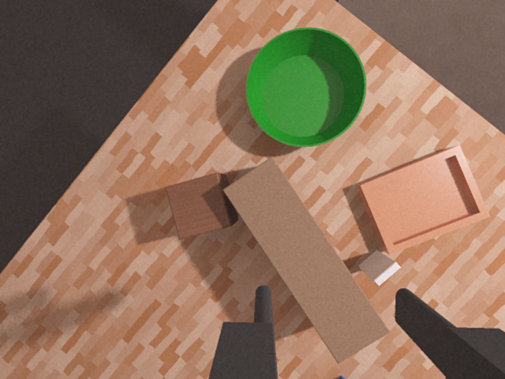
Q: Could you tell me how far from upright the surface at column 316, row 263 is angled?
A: 90 degrees
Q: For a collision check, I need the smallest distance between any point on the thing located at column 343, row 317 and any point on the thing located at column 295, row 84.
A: 2.1 centimetres
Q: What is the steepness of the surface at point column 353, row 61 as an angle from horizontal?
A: 69 degrees
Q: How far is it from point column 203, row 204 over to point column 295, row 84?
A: 17.1 centimetres
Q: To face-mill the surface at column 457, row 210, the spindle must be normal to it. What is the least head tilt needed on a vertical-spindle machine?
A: 0 degrees
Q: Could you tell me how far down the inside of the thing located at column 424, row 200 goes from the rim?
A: 0.8 centimetres
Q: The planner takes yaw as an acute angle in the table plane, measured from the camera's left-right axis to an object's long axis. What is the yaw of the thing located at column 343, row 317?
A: 56 degrees
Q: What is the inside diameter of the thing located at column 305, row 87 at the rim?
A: 11.9 centimetres
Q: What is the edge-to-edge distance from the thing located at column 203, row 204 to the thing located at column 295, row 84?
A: 6.3 centimetres
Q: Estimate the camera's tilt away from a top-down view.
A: 5 degrees
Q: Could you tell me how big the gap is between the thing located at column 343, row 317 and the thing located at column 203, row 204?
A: 0.5 centimetres
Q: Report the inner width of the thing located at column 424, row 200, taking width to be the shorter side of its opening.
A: 6.6 centimetres
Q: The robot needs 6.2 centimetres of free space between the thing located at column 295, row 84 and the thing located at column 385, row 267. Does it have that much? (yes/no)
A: Yes
